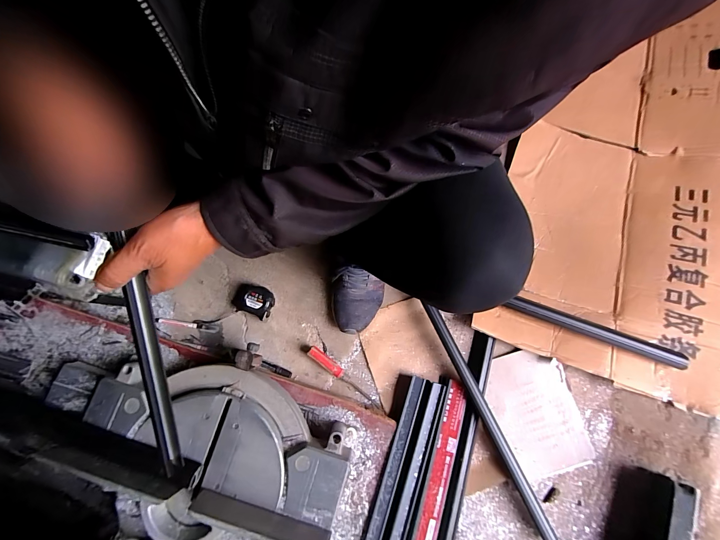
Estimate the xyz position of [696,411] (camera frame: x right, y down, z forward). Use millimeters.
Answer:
(622, 261, 572)

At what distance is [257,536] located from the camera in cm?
45.4

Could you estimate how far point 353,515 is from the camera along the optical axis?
0.576 metres

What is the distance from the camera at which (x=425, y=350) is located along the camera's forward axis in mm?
667

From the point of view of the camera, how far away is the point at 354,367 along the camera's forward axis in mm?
665

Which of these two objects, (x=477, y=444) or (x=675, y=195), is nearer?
(x=477, y=444)

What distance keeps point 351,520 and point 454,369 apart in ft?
1.118

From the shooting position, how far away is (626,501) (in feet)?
1.862

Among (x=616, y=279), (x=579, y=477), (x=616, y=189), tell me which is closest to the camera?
(x=579, y=477)

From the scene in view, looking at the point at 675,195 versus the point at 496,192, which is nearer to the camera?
the point at 496,192

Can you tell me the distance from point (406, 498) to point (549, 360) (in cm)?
38.8

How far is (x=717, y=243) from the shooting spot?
2.053ft

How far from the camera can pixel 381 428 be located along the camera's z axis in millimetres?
608

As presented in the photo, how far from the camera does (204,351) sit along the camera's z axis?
0.660 m

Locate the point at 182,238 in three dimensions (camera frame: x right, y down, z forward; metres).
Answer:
(-0.169, -0.030, 0.295)

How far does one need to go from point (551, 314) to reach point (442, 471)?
38.8 centimetres

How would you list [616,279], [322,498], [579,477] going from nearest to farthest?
[322,498], [579,477], [616,279]

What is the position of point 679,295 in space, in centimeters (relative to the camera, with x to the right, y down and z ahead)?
(63.8, 5.0, 61.8)

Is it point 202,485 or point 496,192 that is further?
point 202,485

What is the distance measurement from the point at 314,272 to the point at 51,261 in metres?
0.534

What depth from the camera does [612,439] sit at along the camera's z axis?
60.7 centimetres

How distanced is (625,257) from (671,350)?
197 mm

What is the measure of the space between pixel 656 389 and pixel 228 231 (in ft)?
2.658
